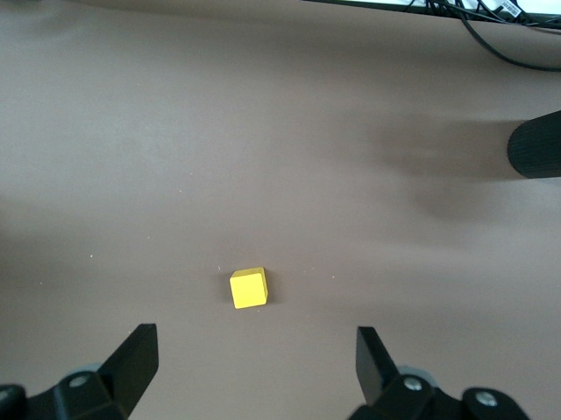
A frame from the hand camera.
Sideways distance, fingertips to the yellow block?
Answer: 38 millimeters left.
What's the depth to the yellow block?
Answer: 516 millimeters.
